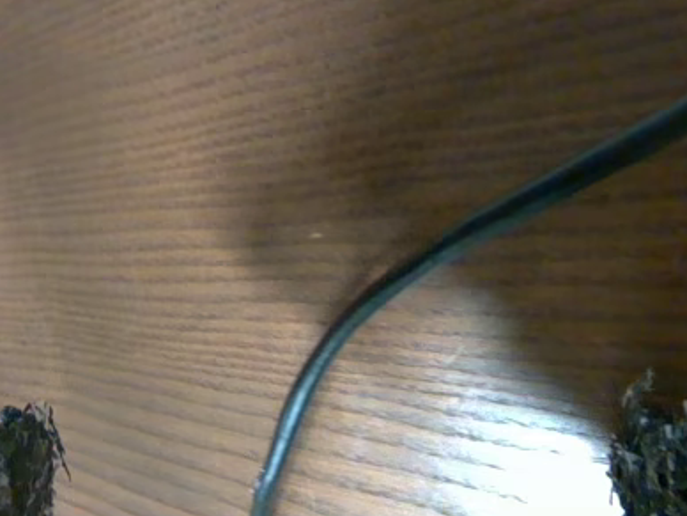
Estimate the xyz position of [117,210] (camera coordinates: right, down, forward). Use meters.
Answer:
(-0.064, -0.014, 0.161)

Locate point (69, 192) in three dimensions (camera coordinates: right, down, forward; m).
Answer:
(-0.083, -0.020, 0.171)

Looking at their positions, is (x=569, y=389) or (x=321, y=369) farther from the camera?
(x=321, y=369)

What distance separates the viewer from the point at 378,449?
0.125m

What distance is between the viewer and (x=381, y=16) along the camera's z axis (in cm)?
11.0

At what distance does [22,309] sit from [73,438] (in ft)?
0.159

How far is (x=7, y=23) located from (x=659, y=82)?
0.185 meters

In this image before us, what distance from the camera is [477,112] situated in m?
0.103

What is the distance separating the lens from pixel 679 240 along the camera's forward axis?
9.0 cm

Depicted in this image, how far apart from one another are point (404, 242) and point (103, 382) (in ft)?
0.376

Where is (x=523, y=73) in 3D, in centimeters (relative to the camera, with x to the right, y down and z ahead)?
(3.0, -3.1, 9.8)

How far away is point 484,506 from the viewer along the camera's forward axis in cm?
11.3

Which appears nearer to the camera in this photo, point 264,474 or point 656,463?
point 656,463

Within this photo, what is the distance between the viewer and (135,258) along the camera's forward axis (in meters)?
0.159

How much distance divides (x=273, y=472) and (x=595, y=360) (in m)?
0.080

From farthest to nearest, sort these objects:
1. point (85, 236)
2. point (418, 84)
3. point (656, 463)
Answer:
point (85, 236) > point (418, 84) > point (656, 463)

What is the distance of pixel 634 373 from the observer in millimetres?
96

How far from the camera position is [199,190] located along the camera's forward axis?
0.467 ft

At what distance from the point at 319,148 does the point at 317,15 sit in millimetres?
27

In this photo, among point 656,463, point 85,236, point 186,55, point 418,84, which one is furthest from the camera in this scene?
point 85,236

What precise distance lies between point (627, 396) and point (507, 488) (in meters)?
0.030

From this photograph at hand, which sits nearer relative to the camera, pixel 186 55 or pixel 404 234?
pixel 404 234

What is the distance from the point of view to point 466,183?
106 millimetres
